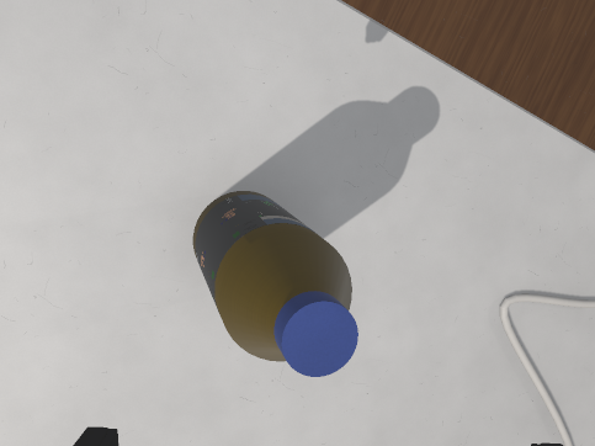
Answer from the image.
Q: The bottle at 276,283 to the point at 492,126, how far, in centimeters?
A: 23.9 cm
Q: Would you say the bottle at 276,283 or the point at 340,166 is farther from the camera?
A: I think the point at 340,166.
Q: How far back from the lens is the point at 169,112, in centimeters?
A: Estimated at 38.0 cm.
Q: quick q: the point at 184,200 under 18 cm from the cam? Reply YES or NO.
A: NO.
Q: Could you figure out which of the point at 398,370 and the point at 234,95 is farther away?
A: The point at 398,370, by depth.
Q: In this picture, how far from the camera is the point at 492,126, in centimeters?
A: 43.4 cm, roughly.
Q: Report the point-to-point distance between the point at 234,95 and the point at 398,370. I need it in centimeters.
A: Around 22.0 cm.
